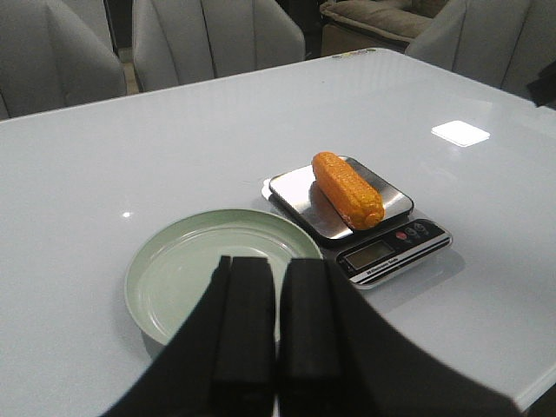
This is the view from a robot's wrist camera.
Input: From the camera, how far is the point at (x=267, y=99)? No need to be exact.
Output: 854 mm
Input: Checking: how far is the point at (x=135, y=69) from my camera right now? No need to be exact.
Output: 1030 mm
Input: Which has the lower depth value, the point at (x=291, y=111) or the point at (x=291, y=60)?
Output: the point at (x=291, y=111)
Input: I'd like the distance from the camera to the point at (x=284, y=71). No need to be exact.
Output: 986 mm
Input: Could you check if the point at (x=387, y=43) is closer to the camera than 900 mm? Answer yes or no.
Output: no
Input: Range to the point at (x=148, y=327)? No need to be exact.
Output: 382 mm
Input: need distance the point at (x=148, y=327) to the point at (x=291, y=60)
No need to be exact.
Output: 966 mm
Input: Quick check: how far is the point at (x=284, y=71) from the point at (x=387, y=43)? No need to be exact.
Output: 912 mm
